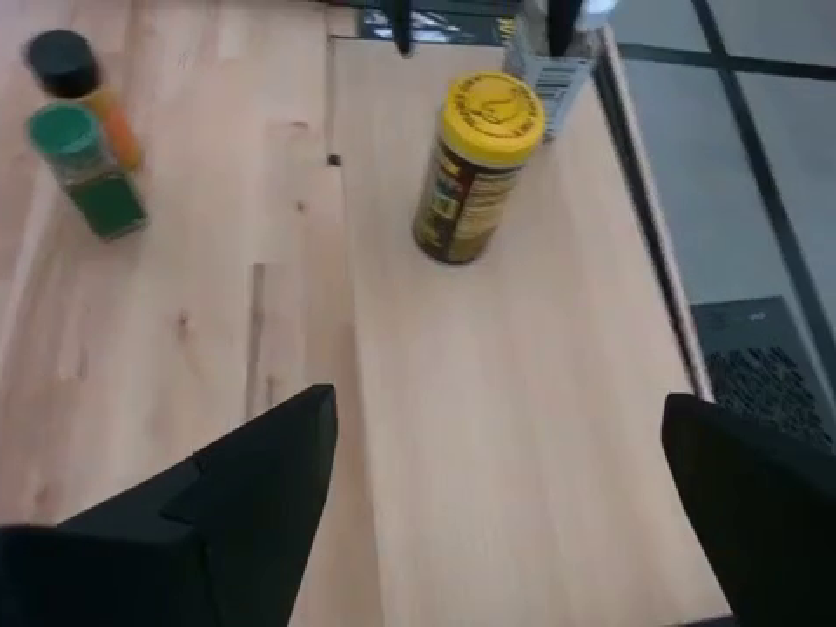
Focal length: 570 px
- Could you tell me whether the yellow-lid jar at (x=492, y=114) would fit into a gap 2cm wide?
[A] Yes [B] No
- B
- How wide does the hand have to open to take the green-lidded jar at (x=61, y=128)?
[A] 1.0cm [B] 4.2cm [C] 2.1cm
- B
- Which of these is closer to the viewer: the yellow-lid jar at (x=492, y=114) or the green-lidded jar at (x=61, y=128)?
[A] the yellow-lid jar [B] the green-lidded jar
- A
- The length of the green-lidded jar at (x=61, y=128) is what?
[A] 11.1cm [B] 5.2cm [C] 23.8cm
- A
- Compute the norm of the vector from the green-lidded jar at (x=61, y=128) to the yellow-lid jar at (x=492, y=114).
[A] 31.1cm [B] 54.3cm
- A
